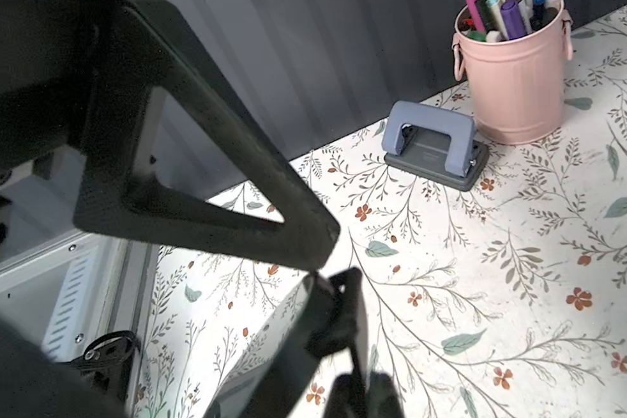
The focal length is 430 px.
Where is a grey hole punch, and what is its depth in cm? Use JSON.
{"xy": [431, 146], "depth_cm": 45.3}
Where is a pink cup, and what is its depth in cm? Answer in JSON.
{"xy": [516, 71], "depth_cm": 38.3}
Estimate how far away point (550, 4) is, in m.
0.381
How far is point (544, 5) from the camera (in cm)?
38.3
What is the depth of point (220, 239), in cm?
11.6
